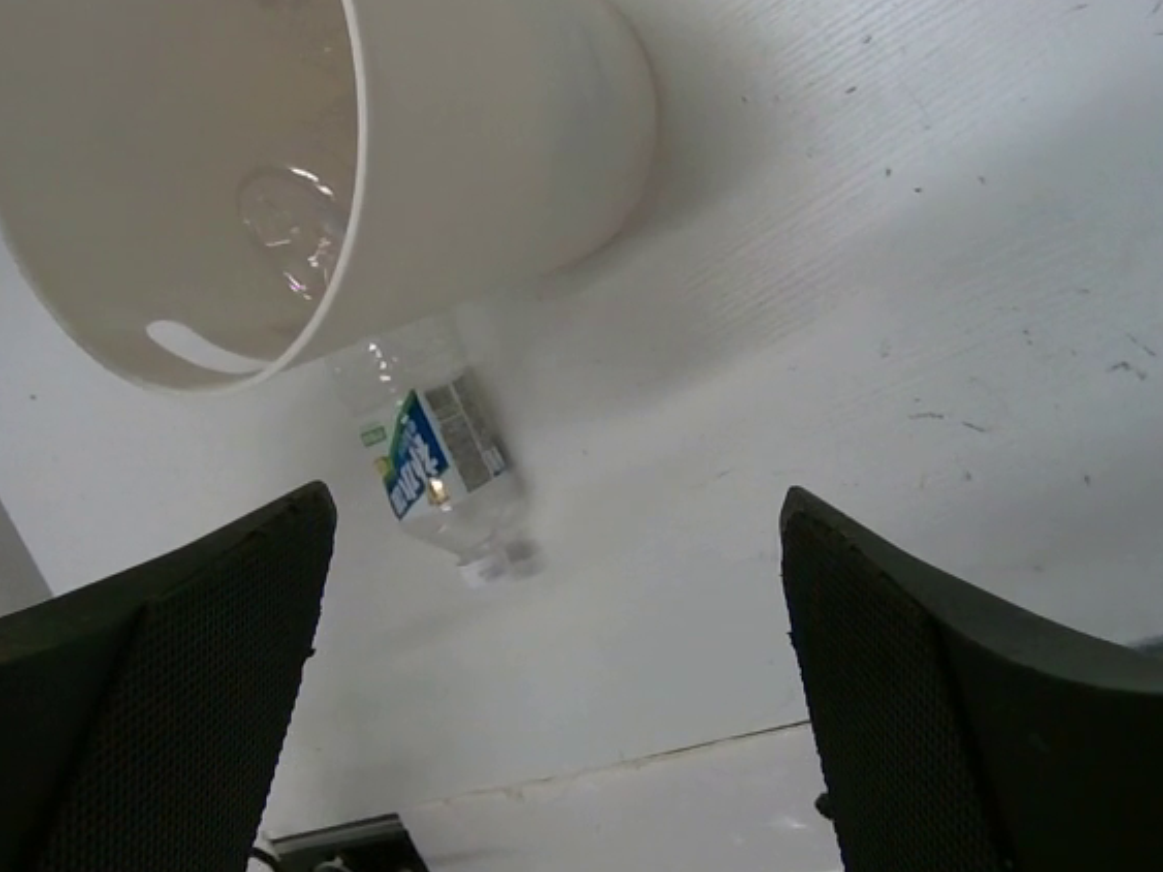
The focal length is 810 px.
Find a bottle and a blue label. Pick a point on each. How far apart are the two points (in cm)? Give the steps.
Bottle: at (407, 385), depth ≈ 48.5 cm
Blue label: at (416, 457), depth ≈ 48.0 cm
Difference in the image plane ≈ 4.3 cm
Depth difference = 48.5 - 48.0 = 0.5 cm
Distance = sqrt(difference in the image plane^2 + depth difference^2) = sqrt(4.3^2 + 0.5^2) = 4.3 cm
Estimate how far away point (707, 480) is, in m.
0.469
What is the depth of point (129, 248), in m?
0.324
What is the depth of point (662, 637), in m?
0.512
